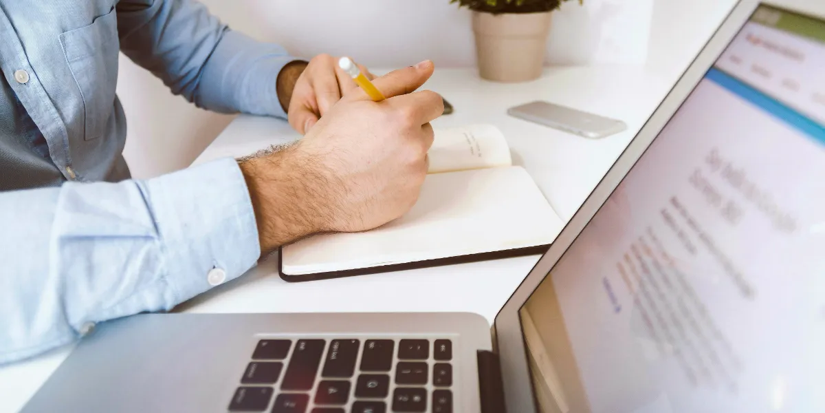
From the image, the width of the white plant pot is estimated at 9.2 cm.
